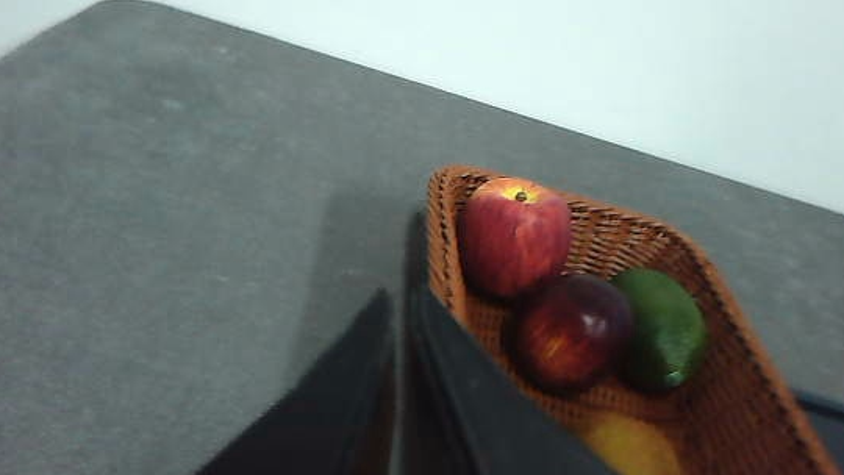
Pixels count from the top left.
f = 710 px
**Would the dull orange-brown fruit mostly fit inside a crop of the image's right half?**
Yes.

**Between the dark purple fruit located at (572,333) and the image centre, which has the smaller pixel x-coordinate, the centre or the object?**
The centre.

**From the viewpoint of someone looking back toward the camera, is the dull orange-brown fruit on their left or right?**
Left.

